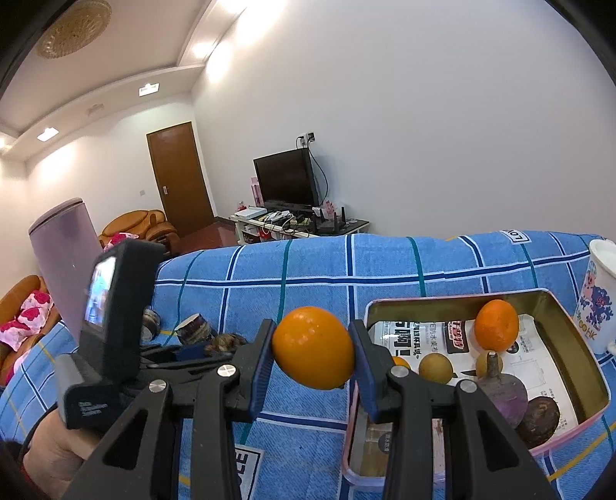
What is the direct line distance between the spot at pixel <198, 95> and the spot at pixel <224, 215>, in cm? 229.4 cm
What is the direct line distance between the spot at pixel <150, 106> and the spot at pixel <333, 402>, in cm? 498.9 cm
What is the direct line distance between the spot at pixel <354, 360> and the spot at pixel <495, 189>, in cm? 117.7 cm
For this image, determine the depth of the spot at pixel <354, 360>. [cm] 10.0 cm
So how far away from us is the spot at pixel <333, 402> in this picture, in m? 0.168 m
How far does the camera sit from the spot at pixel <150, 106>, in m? 2.841 m
